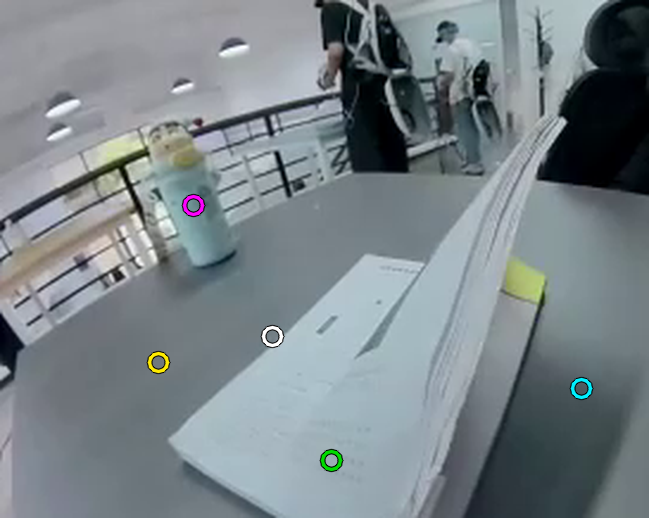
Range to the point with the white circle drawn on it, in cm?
34.2 centimeters.
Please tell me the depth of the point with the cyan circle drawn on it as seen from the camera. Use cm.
18.2 centimeters.
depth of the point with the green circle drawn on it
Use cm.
18.3 centimeters.
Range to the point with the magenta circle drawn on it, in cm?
55.5 centimeters.
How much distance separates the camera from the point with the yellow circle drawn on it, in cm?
36.6 centimeters.
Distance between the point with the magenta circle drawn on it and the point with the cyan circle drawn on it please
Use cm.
54.1 centimeters.
